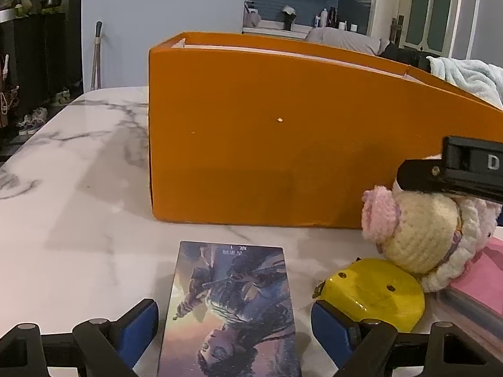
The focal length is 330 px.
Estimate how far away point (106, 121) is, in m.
0.355
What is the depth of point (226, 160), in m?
0.180
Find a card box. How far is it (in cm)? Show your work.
Position in the image: (232, 316)
Edge pixels: (166, 318), (294, 322)
Size in the image = sqrt((294 - 166)**2 + (322 - 318)**2) = 128 px
Actual size ~ 4.9 cm
Distance = focal length * actual size / size in the image = 330 * 4.9 / 128 = 12.6 cm
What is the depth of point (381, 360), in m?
0.075
